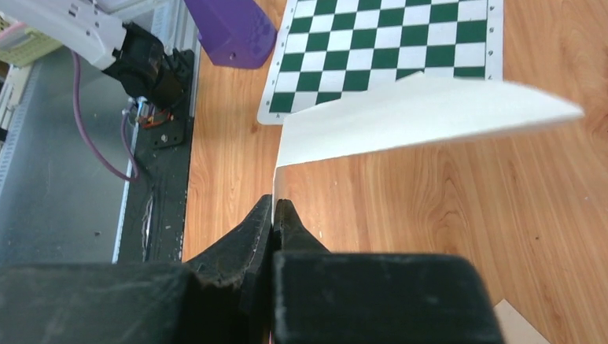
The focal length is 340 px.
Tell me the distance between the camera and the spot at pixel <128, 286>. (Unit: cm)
The z-distance from the camera to the spot at pixel <128, 286> is 3.2 centimeters.

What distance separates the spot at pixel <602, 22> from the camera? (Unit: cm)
Measured from the camera, the spot at pixel <602, 22> is 41.7 centimeters away.

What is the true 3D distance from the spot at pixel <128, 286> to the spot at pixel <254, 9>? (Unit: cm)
The spot at pixel <128, 286> and the spot at pixel <254, 9> sit about 56.4 centimeters from each other.

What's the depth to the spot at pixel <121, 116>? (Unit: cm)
In this image, the depth of the spot at pixel <121, 116> is roughly 63.3 centimeters.

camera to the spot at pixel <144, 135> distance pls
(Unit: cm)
The depth of the spot at pixel <144, 135> is 59.4 centimeters.

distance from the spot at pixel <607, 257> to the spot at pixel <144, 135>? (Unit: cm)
The spot at pixel <607, 257> and the spot at pixel <144, 135> sit about 65.3 centimeters from each other.

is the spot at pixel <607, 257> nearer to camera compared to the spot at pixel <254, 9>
yes

